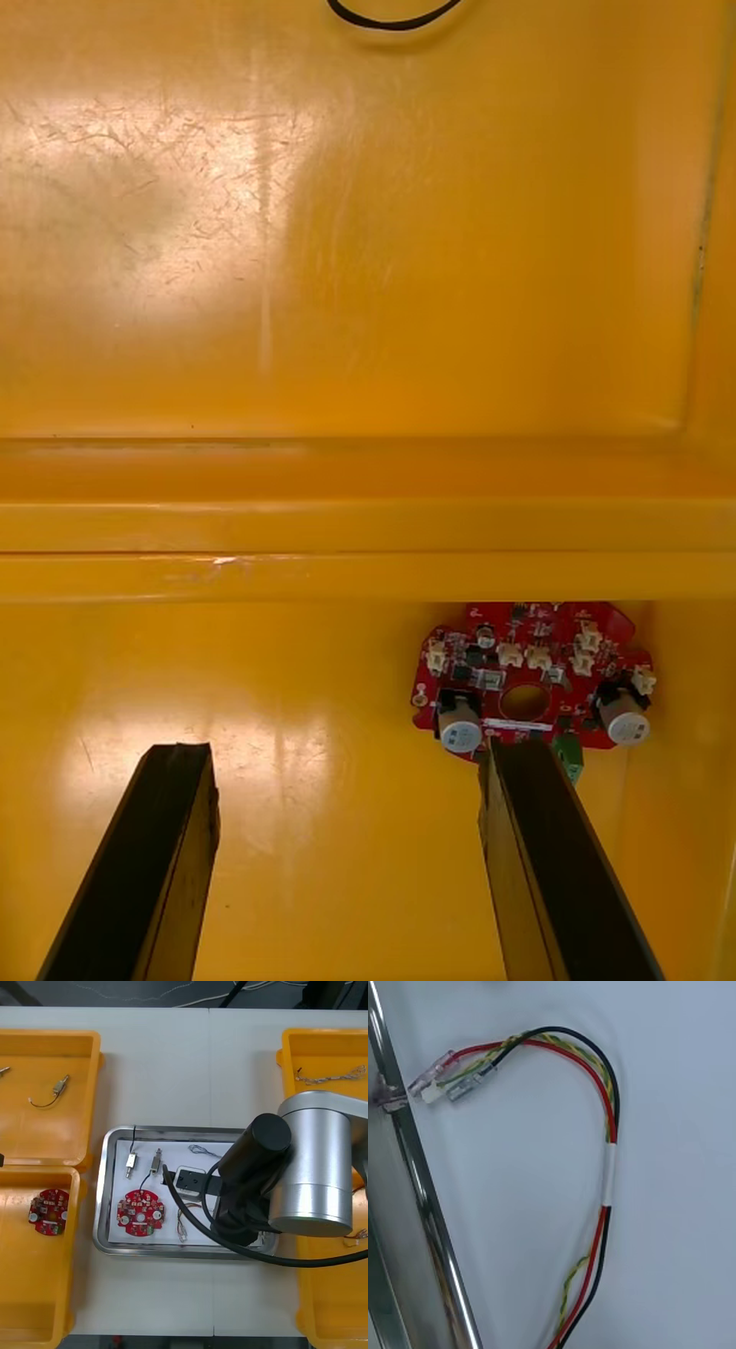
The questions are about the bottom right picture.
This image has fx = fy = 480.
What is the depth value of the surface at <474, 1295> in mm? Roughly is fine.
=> 202 mm
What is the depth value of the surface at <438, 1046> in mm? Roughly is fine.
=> 177 mm
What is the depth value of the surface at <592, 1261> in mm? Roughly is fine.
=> 193 mm
